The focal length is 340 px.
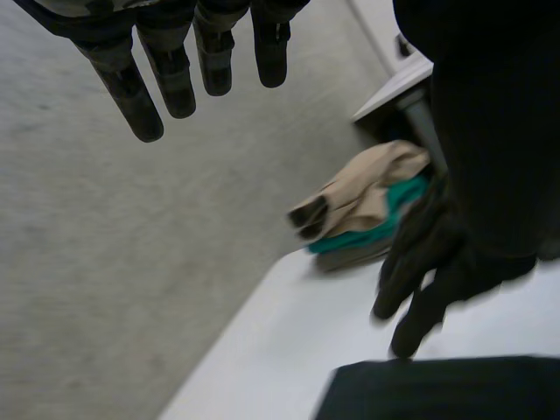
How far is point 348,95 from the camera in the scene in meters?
1.819

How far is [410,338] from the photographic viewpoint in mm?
233

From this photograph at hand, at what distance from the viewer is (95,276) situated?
0.632 m

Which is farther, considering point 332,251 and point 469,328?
point 332,251

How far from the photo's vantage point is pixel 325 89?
1.628 metres

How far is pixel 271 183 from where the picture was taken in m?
1.095

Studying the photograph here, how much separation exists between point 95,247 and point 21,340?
188 mm

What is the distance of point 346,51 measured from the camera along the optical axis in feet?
6.696

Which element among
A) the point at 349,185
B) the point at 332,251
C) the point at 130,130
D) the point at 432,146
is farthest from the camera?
the point at 432,146

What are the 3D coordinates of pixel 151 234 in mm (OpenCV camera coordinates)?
(-279, 48, 742)

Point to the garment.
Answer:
(437, 388)

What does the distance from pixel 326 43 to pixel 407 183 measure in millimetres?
1517

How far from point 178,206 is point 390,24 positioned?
7.216 feet

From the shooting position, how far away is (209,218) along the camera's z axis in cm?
86.9

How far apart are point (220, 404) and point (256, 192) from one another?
0.615 meters

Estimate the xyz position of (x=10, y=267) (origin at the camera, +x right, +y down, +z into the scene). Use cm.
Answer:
(-43.5, 8.7, 54.6)

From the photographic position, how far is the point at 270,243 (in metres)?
0.998

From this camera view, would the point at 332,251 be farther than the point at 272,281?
No
